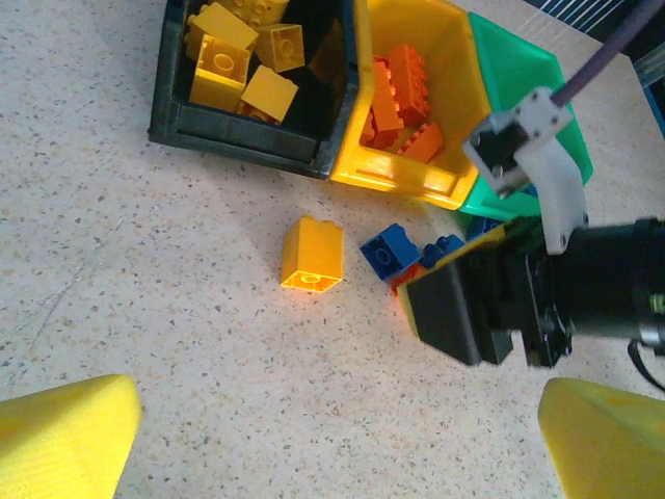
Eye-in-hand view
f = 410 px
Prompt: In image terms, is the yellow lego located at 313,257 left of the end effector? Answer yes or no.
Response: Yes

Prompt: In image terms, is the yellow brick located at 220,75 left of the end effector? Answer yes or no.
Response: Yes

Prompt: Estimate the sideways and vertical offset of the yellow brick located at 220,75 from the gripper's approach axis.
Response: Left: 3.1 inches, then up: 2.1 inches

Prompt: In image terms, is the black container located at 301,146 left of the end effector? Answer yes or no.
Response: Yes

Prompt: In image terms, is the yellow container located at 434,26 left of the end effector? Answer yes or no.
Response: No

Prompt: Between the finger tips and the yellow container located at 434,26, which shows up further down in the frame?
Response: The finger tips

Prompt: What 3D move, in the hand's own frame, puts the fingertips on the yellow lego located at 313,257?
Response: Left: 0.6 inches, then down: 1.9 inches, then forward: 6.3 inches

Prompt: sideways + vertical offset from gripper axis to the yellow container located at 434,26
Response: Right: 3.4 inches, then up: 3.4 inches

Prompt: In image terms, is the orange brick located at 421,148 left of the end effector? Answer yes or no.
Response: No

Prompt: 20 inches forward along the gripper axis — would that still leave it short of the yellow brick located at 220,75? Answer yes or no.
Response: No

